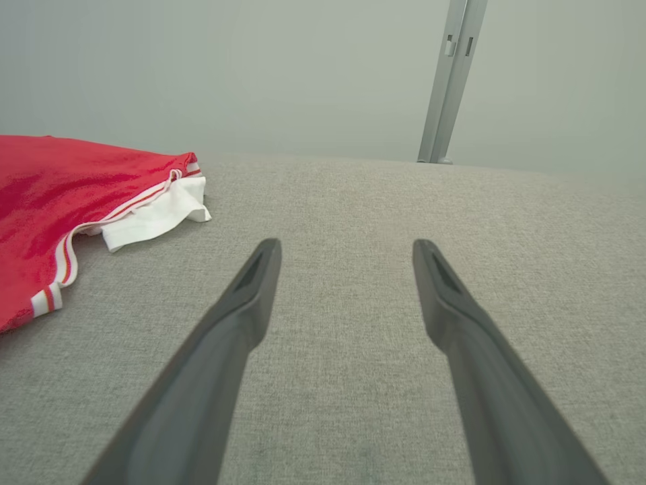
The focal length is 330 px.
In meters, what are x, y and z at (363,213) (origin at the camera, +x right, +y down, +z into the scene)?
(0.037, -0.027, 0.297)

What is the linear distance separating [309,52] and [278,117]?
5.69 inches

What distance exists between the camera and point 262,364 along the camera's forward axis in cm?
18.4

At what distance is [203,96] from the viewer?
668 mm

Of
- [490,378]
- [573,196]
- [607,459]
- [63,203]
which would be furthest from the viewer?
[573,196]

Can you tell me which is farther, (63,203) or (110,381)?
(63,203)

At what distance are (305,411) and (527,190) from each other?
0.333 metres

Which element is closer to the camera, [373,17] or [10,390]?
[10,390]

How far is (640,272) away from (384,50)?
0.579 metres

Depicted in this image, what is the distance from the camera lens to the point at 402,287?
22.9 centimetres

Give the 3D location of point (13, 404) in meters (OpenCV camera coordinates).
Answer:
(-0.154, 0.081, 0.162)

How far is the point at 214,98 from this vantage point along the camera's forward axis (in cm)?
67.1

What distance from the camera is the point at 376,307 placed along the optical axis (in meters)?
0.215

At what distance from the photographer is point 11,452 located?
147 millimetres

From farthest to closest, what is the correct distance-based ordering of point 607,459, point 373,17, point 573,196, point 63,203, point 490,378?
point 373,17 → point 573,196 → point 63,203 → point 607,459 → point 490,378

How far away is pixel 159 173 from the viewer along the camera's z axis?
0.291 meters

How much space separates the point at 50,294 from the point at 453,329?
224 millimetres

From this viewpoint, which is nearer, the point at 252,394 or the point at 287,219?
the point at 252,394

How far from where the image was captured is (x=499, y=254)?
0.259 meters

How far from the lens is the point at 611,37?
0.520 metres

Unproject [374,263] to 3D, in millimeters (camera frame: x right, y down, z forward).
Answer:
(39, 16, 246)

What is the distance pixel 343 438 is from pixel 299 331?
0.207 feet

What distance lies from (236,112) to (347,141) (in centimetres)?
25.0
